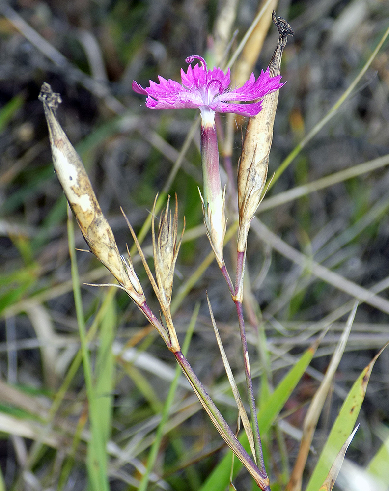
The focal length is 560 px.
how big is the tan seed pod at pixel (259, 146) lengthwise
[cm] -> Around 3.3cm
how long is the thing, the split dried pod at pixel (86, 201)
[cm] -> Around 3.2cm
